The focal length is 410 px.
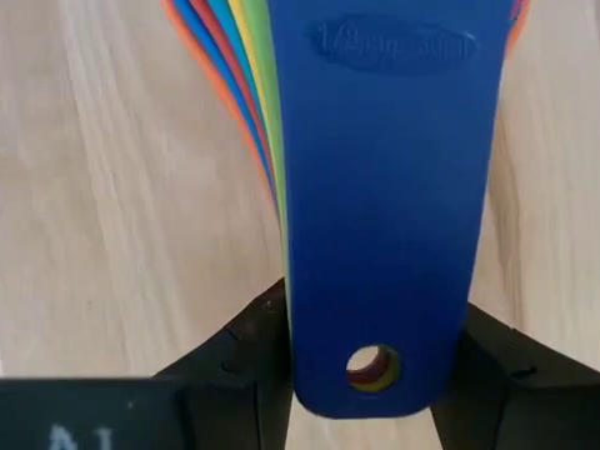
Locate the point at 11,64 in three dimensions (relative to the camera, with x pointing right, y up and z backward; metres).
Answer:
(-0.104, 0.058, -0.151)

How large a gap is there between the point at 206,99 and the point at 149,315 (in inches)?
3.18

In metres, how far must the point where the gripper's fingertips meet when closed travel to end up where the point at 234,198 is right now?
0.062

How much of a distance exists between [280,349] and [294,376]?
1.1cm

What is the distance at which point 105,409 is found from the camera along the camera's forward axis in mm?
36

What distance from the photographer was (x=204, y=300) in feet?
0.485

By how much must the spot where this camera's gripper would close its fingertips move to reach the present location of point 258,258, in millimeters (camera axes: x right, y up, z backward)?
(-31, 8, -38)

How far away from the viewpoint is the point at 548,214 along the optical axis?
13.9 cm

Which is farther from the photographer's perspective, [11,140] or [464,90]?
[11,140]

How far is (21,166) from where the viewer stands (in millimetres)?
151

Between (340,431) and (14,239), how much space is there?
13.9 centimetres

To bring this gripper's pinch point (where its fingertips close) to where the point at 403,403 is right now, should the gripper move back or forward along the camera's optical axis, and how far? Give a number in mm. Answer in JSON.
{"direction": "back", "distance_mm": 28}

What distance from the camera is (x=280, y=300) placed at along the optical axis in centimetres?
8.8

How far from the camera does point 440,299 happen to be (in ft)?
0.240

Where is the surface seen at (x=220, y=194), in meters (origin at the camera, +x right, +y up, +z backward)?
(-0.028, 0.011, -0.147)

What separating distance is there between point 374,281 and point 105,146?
4.69 inches

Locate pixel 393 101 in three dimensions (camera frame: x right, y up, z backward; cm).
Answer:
(1.5, 1.9, -6.3)

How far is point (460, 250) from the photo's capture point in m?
0.071

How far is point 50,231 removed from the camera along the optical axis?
0.496ft

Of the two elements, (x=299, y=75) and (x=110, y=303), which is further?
(x=110, y=303)

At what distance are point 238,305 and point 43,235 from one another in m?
0.076

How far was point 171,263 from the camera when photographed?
14.8 cm

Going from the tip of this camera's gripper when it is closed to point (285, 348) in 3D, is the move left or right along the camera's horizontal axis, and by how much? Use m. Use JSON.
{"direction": "left", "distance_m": 0.018}

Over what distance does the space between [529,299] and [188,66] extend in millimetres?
148

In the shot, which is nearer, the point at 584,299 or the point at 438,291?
the point at 438,291
